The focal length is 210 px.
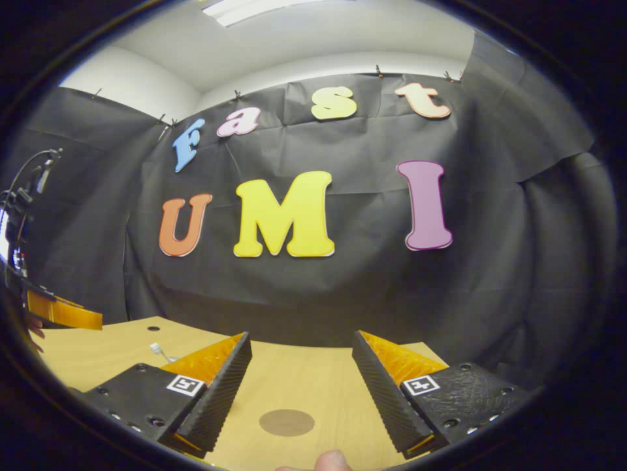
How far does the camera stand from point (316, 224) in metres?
0.68

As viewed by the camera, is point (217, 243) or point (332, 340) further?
point (217, 243)

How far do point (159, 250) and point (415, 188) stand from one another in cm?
111.0

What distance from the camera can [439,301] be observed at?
54.9 cm

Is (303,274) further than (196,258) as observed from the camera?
No

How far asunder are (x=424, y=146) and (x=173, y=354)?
117.3 cm

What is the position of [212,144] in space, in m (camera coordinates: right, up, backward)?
(-0.531, 0.559, -0.927)

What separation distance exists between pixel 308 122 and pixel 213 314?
990 millimetres

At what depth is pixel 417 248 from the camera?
1.889 feet

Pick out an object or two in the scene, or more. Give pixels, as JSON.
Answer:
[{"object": "coaster", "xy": [287, 422]}]

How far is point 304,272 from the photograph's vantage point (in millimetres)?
648

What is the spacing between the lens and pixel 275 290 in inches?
25.54

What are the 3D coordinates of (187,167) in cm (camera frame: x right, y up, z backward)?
(-67.2, 42.0, -92.2)

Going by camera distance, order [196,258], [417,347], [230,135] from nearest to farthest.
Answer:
[417,347]
[196,258]
[230,135]

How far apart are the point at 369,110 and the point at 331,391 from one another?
44.49 inches

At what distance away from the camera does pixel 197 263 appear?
73.2cm

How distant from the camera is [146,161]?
98.1cm

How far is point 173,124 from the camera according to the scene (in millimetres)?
1105
